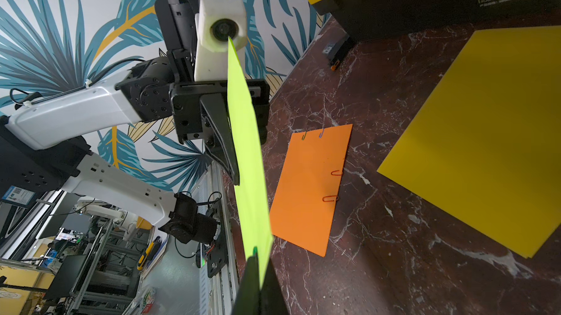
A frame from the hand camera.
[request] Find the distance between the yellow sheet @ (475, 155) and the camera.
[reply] 22.4 centimetres
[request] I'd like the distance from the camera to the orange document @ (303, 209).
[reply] 37.4 centimetres
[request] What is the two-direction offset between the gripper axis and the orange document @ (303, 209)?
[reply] 7.9 centimetres right, 17.1 centimetres down
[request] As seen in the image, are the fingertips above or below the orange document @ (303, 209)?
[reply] below
